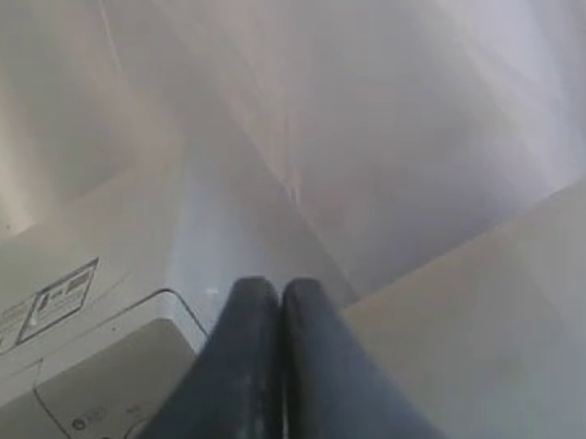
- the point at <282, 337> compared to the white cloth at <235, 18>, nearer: the point at <282, 337>
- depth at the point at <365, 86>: 32.6in
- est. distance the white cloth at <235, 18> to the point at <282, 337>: 28.3in
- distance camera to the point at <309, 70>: 32.1in
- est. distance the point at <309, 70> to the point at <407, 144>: 5.4in
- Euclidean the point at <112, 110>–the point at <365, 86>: 10.4in
